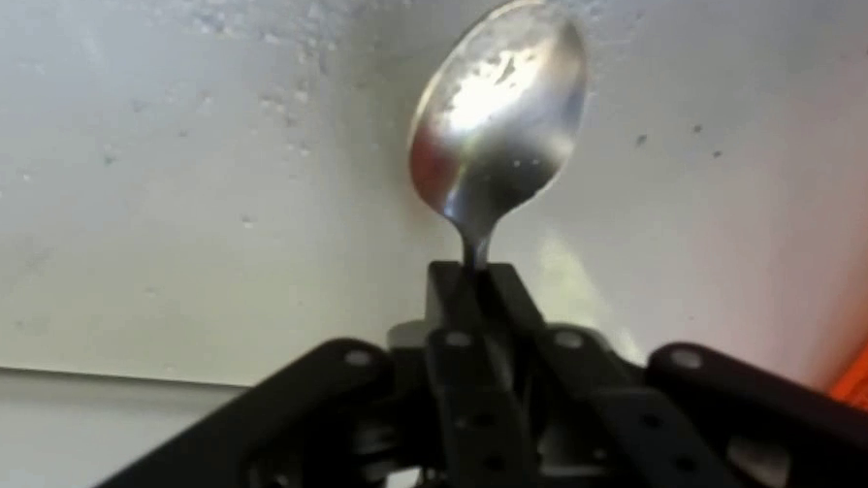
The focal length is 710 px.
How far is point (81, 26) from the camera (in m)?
0.138
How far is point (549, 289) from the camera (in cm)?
19.3
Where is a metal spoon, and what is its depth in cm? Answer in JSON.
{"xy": [497, 118], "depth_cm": 14.8}
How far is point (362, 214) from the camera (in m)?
0.171
